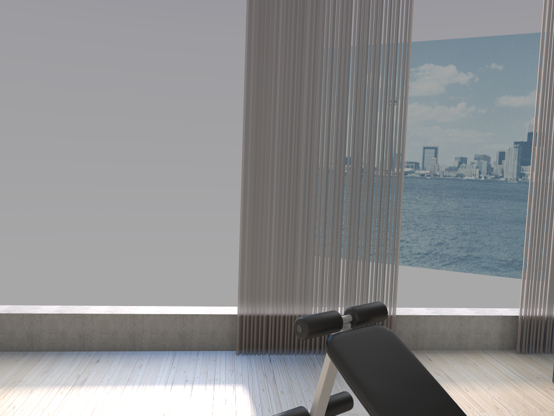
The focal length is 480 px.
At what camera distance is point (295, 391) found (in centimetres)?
277

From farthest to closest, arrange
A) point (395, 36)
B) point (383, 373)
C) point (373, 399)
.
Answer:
point (395, 36) > point (383, 373) > point (373, 399)

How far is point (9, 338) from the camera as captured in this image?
3.19 metres

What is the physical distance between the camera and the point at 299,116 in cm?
322

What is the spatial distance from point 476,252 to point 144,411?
30.9 meters

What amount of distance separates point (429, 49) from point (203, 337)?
3129 centimetres

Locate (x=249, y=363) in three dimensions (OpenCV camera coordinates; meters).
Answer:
(-0.18, 1.02, 3.15)

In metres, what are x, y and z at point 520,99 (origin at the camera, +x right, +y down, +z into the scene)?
(14.64, -6.51, 28.81)

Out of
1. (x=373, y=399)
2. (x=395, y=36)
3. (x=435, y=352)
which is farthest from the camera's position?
(x=435, y=352)

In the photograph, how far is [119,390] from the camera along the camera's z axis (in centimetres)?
271

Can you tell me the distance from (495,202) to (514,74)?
7757 millimetres

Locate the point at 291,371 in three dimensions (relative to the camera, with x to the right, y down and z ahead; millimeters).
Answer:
(91, 1037, 3050)

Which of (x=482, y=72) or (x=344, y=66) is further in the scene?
(x=482, y=72)

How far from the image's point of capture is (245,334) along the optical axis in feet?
10.8

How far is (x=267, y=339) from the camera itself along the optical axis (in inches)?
131

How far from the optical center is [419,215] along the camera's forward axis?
31.6 metres

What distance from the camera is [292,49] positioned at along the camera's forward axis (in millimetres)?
3139

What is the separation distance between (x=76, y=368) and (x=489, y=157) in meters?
30.6

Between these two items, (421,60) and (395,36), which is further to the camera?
(421,60)

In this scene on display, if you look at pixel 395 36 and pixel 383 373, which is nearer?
pixel 383 373

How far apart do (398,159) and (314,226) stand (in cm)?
73

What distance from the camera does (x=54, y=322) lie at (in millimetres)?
3213

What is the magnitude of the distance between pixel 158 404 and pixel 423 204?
30690 millimetres
